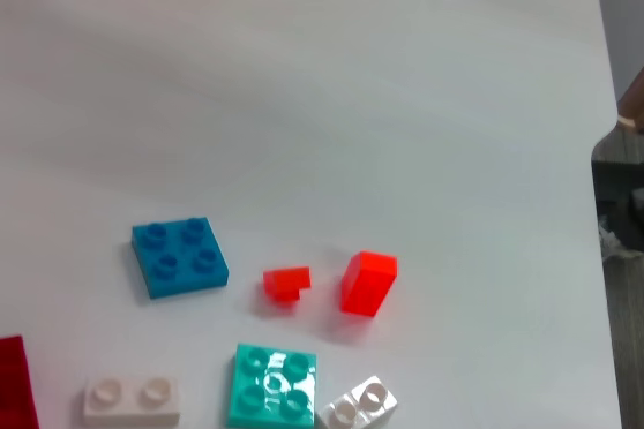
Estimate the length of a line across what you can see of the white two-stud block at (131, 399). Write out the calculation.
Physical size ≈ 1.6 cm
Edge pixels: (131, 379), (131, 426)
Apparent size = 426 - 379 = 47 px
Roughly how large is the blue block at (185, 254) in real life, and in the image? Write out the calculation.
Physical size ≈ 3.1 cm
Edge pixels: (140, 263), (218, 249)
Apparent size = sqrt((218 - 140)^2 + (263 - 249)^2) = 79 px
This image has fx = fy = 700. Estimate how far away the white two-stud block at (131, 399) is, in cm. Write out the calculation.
Distance from the camera = focal length * physical size / apparent size = 700 * 1.6 / 47 = 23.8 cm
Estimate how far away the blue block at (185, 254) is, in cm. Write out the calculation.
Distance from the camera = focal length * physical size / apparent size = 700 * 3.1 / 79 = 27.5 cm
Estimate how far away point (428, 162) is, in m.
0.383
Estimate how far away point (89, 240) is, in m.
0.288
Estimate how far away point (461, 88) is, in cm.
43.6
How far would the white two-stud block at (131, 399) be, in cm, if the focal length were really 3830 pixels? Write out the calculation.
Distance from the camera = focal length * physical size / apparent size = 3830 * 1.6 / 47 = 130.4 cm
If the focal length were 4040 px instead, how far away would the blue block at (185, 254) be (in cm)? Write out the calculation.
Distance from the camera = focal length * physical size / apparent size = 4040 * 3.1 / 79 = 158.5 cm
